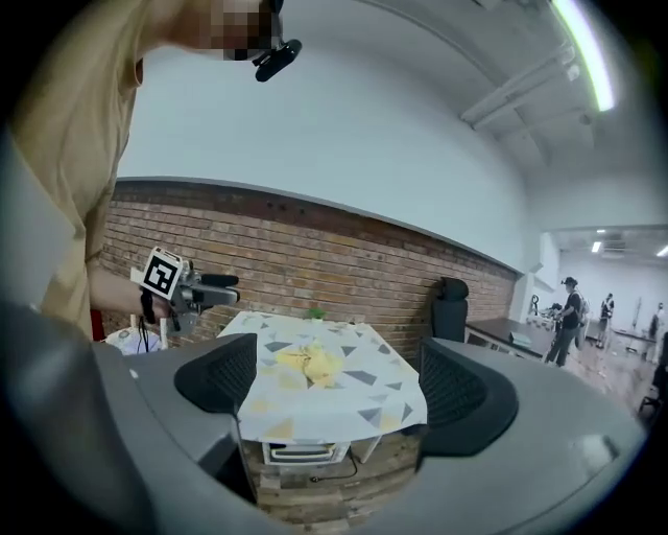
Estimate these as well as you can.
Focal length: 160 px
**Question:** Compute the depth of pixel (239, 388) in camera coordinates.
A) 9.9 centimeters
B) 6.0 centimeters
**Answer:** B

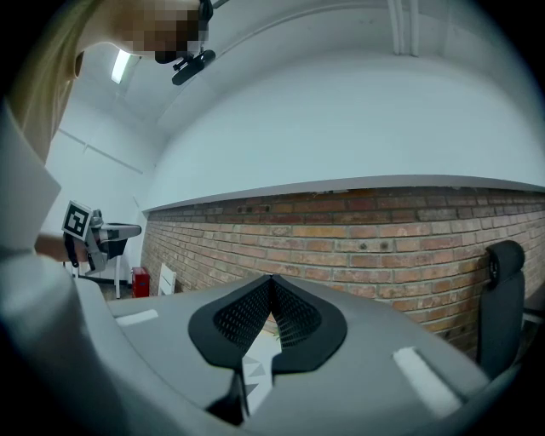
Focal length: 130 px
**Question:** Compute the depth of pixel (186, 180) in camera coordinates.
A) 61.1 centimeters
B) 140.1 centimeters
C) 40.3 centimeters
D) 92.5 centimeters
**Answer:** D

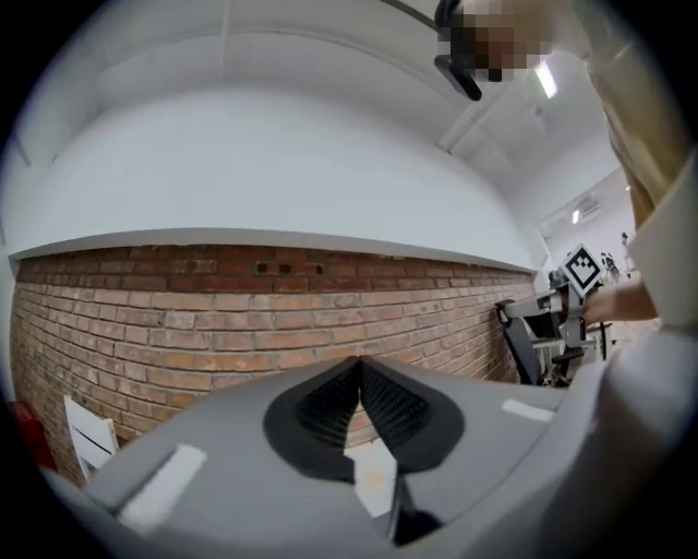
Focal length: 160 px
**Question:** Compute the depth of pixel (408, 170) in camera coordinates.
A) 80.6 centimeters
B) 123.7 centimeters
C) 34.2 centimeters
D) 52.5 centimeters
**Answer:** A

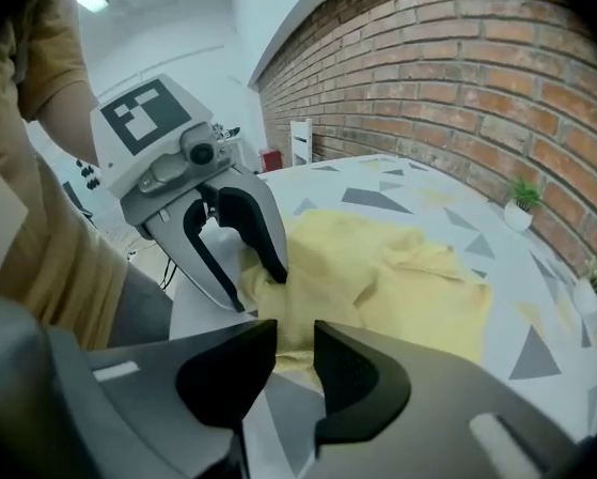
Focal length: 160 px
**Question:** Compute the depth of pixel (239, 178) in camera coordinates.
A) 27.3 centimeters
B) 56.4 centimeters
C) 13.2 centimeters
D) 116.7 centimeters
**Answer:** C

